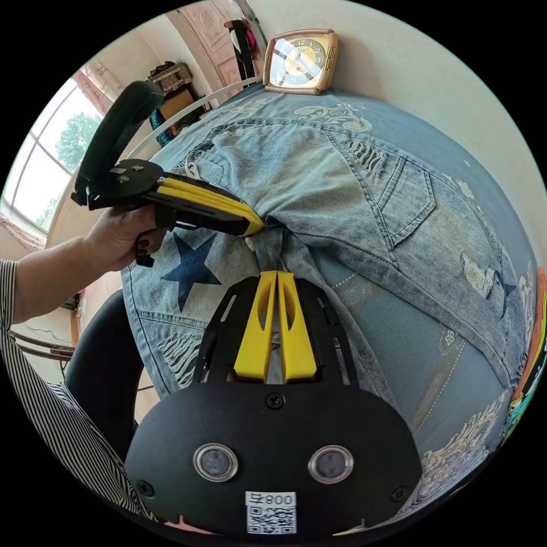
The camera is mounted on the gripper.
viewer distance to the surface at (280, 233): 21cm.
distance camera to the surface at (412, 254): 17cm.
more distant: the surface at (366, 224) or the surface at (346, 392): The surface at (366, 224).
